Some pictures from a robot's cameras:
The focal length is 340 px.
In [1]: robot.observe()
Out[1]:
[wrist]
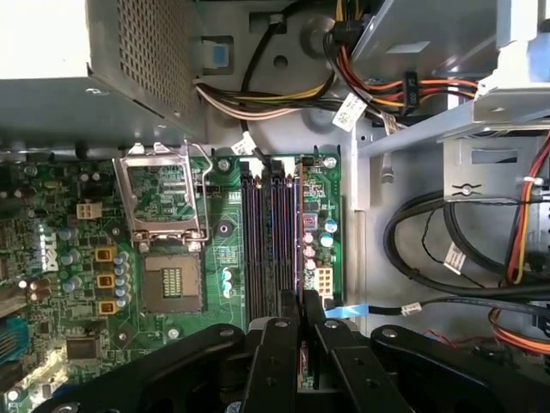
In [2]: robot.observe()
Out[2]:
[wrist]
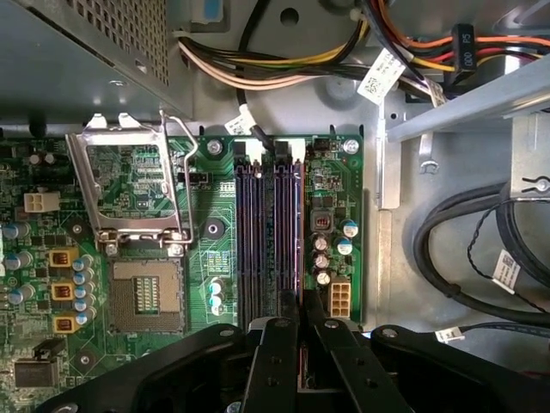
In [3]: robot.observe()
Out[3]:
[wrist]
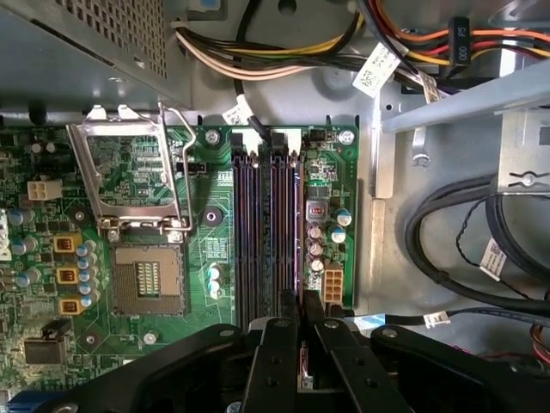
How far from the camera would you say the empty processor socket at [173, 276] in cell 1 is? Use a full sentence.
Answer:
The camera depth at the empty processor socket at [173, 276] in cell 1 is 23.4 centimeters.
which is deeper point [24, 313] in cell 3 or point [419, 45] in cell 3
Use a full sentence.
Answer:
Between point [24, 313] in cell 3 and point [419, 45] in cell 3, the object deeper in the scene is point [24, 313] in cell 3.
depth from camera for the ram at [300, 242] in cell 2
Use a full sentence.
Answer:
The z-distance from the camera to the ram at [300, 242] in cell 2 is 16.9 centimeters.
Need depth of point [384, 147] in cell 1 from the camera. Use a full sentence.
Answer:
In camera coordinates, point [384, 147] in cell 1 has a depth of 17.7 centimeters.
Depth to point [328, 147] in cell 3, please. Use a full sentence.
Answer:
Measured from the camera, point [328, 147] in cell 3 is 18.3 centimeters away.
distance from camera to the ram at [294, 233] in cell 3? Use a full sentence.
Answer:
Seen from the camera, the ram at [294, 233] in cell 3 lies at a depth of 18.3 centimeters.
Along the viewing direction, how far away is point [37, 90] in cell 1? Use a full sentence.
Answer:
Along the camera's viewing axis, point [37, 90] in cell 1 is 9.9 centimeters out.
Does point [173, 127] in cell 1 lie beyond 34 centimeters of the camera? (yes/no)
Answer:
no
